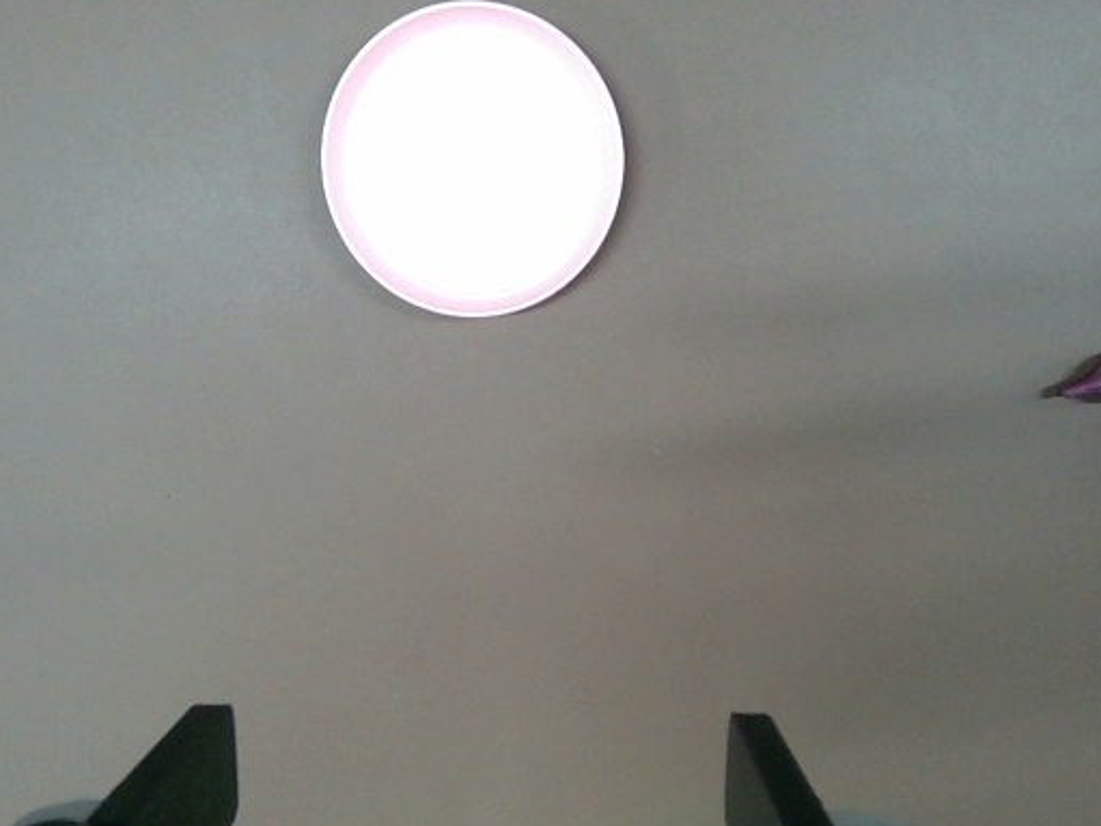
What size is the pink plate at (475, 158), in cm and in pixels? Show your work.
Physical size ≈ 19.9 cm
Opposite edges: (474, 1), (474, 318)
Size in the image = 318 - 1 = 317 px
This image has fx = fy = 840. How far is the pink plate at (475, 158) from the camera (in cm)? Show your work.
Distance from the camera = focal length × physical size / size in the image = 840 × 19.9 / 317 = 52.7 cm
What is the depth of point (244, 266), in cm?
58.6
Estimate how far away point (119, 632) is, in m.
0.652
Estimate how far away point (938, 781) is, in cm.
67.1
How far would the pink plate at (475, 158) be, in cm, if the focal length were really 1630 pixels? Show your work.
Distance from the camera = focal length × physical size / size in the image = 1630 × 19.9 / 317 = 102.3 cm
